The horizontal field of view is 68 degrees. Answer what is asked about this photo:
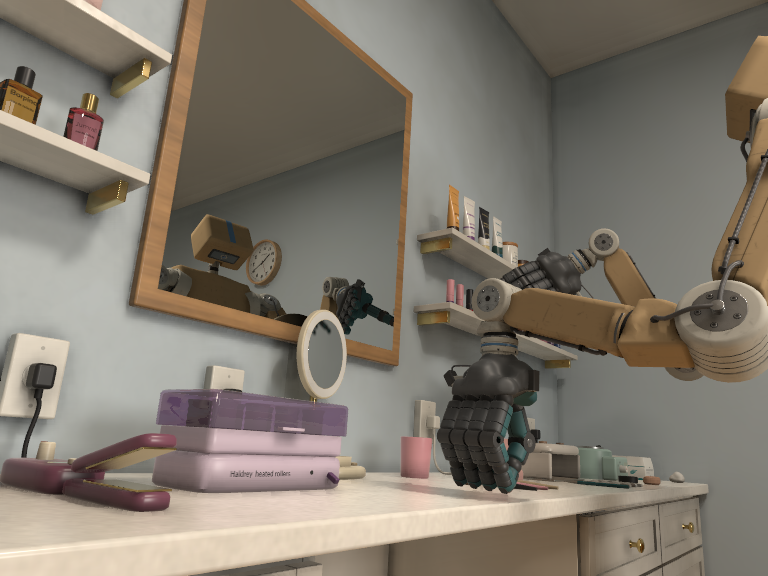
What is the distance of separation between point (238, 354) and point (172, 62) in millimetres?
555

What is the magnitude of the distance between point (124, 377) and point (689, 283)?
6.448 ft

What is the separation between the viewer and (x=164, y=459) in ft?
2.363

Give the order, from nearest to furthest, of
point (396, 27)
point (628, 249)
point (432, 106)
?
point (396, 27) < point (432, 106) < point (628, 249)

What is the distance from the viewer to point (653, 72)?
2.397 m

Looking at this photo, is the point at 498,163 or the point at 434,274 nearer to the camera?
the point at 434,274

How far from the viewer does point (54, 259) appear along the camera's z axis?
0.849 meters

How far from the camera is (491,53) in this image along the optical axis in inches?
86.38

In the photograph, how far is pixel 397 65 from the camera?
165.7 cm

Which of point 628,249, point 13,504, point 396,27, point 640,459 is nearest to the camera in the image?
point 13,504

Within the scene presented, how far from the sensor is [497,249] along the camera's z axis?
181.1 cm

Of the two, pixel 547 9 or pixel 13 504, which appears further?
pixel 547 9

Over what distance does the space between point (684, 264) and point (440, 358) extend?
111.7cm

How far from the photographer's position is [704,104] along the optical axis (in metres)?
2.236

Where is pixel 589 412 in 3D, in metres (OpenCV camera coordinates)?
(0.801, 0.485, 2.220)

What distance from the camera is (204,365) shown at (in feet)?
3.383

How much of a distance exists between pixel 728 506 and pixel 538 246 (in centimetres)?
112.2

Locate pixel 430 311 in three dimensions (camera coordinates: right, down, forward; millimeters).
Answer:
(127, 64, 1552)

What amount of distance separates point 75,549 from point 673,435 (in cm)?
210.3

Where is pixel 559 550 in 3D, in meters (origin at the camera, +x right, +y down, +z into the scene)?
(0.342, 0.512, 1.110)

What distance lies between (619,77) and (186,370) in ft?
7.506

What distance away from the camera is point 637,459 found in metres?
1.916

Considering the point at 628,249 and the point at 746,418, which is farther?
the point at 628,249
